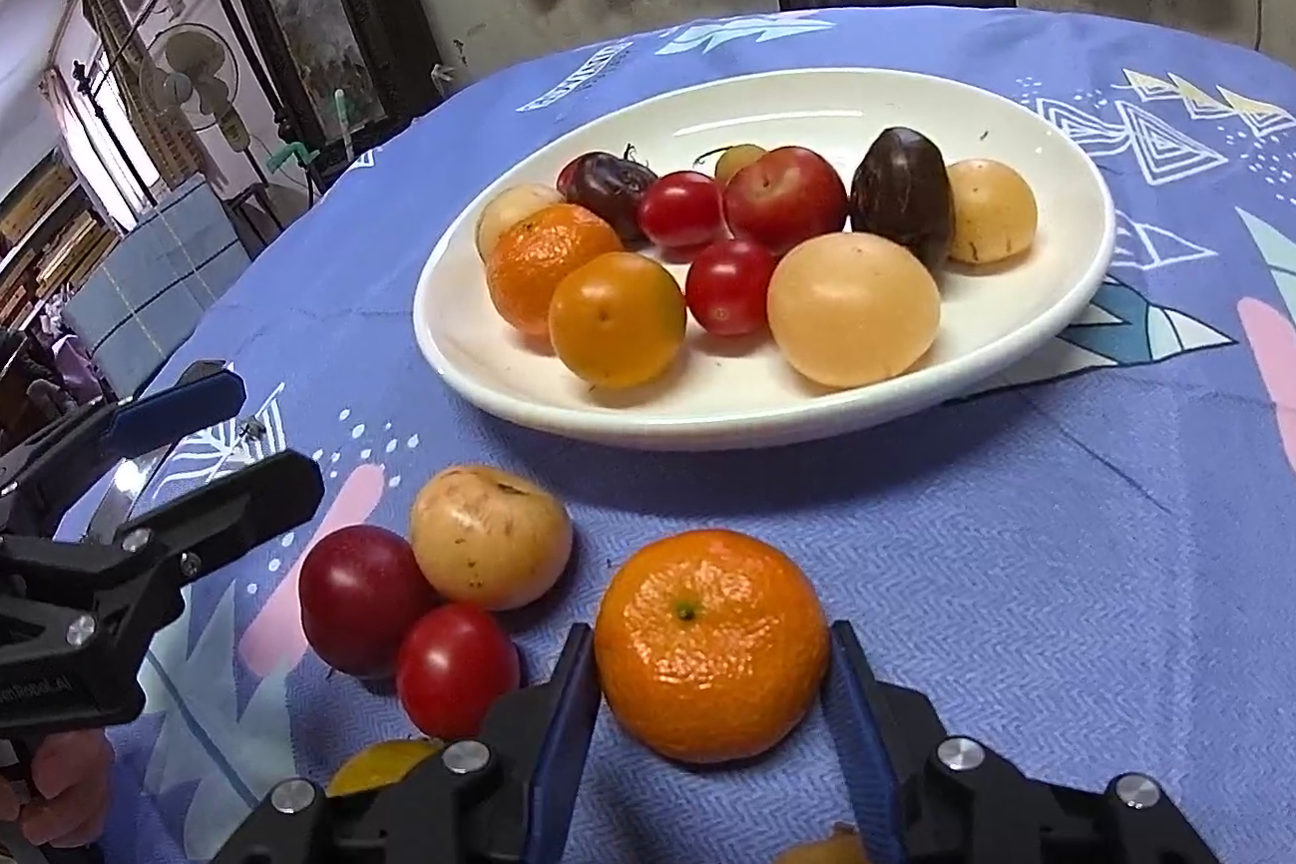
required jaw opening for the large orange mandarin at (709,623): 43 millimeters.
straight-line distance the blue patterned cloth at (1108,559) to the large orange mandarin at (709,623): 94 millimeters.
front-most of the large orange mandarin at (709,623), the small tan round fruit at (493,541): The large orange mandarin.
